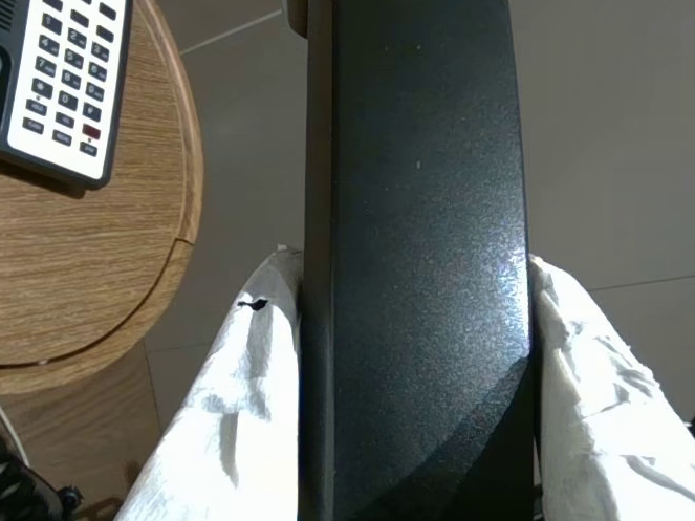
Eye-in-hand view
Question: Give me the range from the camera to the black phone handset at [415, 236]. In centimeters, please. Reply in plain English.
Answer: From where the picture was taken, the black phone handset at [415, 236] is about 10.1 centimetres away.

Question: Now find how far the spot at [444, 289] is from the black phone handset at [415, 236]. In centimeters, please. Reply in plain English.
Answer: The direct distance between the black phone handset at [415, 236] and the spot at [444, 289] works out to 0.9 centimetres.

Question: Please report the distance between the lens and the spot at [444, 289]. In centimeters, please. Reply in plain English.
Answer: The depth of the spot at [444, 289] is 10.0 centimetres.

Question: Give an estimate of the distance between the spot at [687, 89] and the spot at [185, 348]. In centimeters, please. Reply in plain English.
Answer: The vector from the spot at [687, 89] to the spot at [185, 348] has a length of 90.7 centimetres.

Question: Under 30 centimetres from the camera, the spot at [682, 376]? (Y/N)
Answer: N

